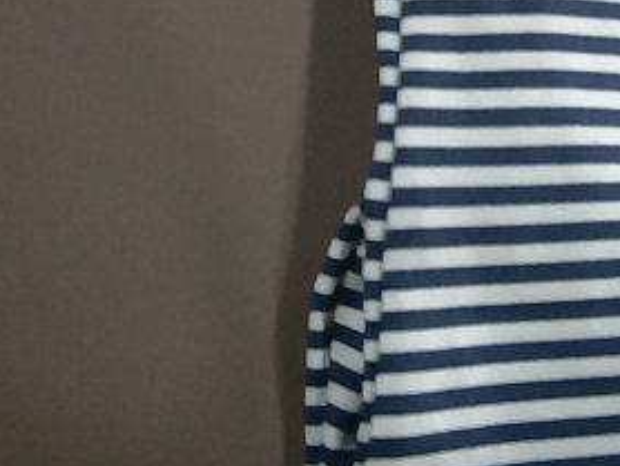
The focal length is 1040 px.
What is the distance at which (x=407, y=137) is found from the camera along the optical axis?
6.89 inches

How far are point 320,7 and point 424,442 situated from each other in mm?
77

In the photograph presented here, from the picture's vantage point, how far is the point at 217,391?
0.577ft

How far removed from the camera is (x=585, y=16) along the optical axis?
18.0 cm

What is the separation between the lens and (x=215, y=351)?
0.176m

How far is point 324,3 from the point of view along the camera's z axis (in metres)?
0.184

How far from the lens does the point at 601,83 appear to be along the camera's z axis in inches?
7.07

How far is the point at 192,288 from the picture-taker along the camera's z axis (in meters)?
0.177

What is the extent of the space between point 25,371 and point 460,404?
0.230 ft

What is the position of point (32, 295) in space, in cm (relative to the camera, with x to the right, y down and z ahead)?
(-4.5, 1.0, 17.4)

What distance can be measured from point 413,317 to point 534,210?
2.9cm

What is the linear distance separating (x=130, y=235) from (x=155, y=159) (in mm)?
13

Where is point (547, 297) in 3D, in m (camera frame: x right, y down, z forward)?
(0.040, 0.011, 0.174)

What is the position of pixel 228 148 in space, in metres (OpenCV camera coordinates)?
(-0.014, -0.015, 0.180)

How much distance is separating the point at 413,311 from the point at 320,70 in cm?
4.6

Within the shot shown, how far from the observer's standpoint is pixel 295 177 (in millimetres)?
180

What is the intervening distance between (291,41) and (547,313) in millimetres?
65

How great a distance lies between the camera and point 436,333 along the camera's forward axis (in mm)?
170
